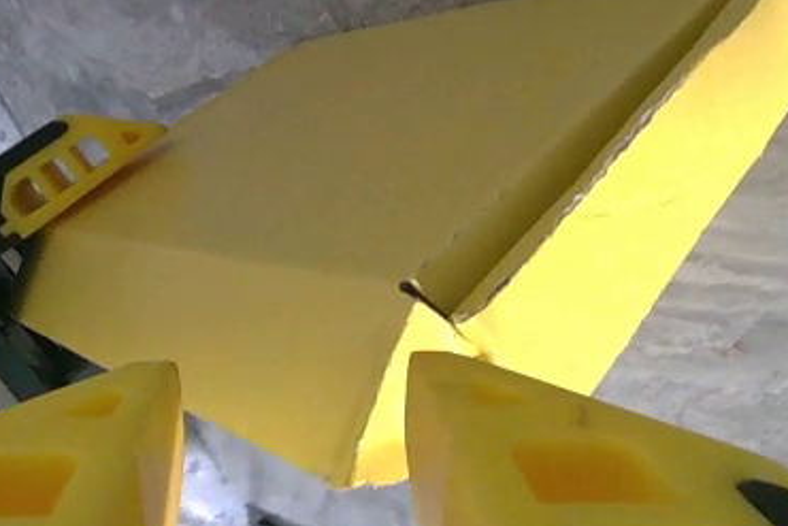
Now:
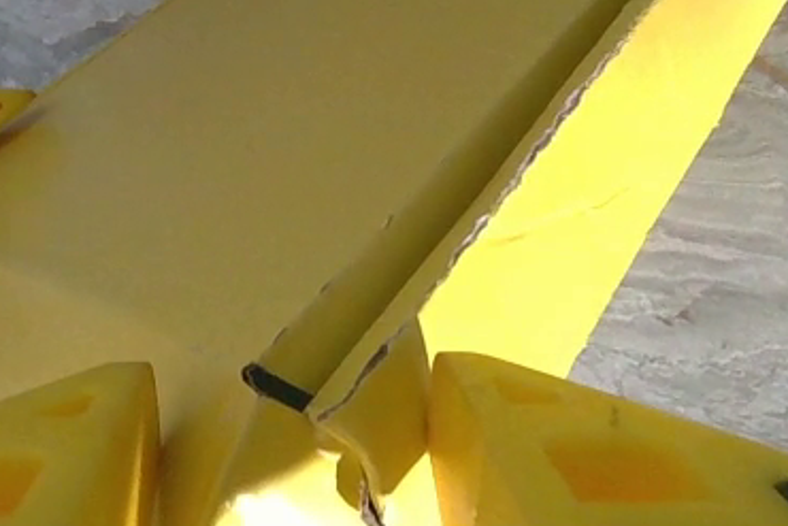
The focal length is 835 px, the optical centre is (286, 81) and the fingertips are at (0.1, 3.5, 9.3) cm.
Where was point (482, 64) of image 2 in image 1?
[564, 89]
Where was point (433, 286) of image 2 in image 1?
[542, 240]
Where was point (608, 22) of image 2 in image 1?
[672, 65]
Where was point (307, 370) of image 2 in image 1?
[448, 289]
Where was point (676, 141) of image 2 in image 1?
[724, 166]
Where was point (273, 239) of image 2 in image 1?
[407, 205]
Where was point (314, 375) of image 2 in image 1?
[453, 293]
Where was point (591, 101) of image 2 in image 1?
[660, 120]
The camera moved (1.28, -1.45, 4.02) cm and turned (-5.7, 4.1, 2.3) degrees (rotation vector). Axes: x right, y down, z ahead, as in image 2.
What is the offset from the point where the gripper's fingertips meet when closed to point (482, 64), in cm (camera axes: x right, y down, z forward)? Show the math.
In image 1: (564, 89)
Lens distortion: small
Without the rotation = (564, 89) rotated by (5.7, -4.1, -2.3) degrees = (499, -3)
Disparity in y = -3 − 64 = -67 px
Pixels from centre = -3 − 81 = -84 px
Depth = (focal length × move down − pixels from centre × move ahead) ÷ disparity = (835 × (-1.45) − (-84) × 4.02) ÷ (-67) = (-1210.75 − (-337.68)) ÷ (-67) = -873.07 ÷ (-67) = 13.0 cm
Right of the camera = (x − centre x) × depth ÷ focal length = (482 − 286) × 13.0 ÷ 835 = 3.1 cm
Down from the camera = (y − centre y) × depth ÷ focal length = (64 − 81) × 13.0 ÷ 835 = -0.3 cm
From the fingertips = (right, down, depth) − fingertips = (3.1, -0.3, 13.0) − (0.1, 3.5, 9.3) = (3.0, -3.8, 3.7) cm
Would the fingertips close on that exact spot? no
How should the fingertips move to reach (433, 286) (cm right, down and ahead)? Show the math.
In image 1: (542, 240)
Lens distortion: small
Without the rotation = (542, 240) rotated by (5.7, -4.1, -2.3) degrees = (479, 144)
Disparity in y = 144 − 286 = -142 px
Pixels from centre = 144 − 81 = 63 px
Depth = (focal length × move down − pixels from centre × move ahead) ÷ disparity = (835 × (-1.45) − 63 × 4.02) ÷ (-142) = (-1210.75 − 253.26) ÷ (-142) = -1464.01 ÷ (-142) = 10.3 cm
Right of the camera = (x − centre x) × depth ÷ focal length = (433 − 286) × 10.3 ÷ 835 = 1.8 cm
Down from the camera = (y − centre y) × depth ÷ focal length = (286 − 81) × 10.3 ÷ 835 = 2.5 cm
From the fingertips = (right, down, depth) − fingertips = (1.8, 2.5, 10.3) − (0.1, 3.5, 9.3) = (1.7, -1.0, 1.0) cm
Would the fingertips close on that exact spot? maybe
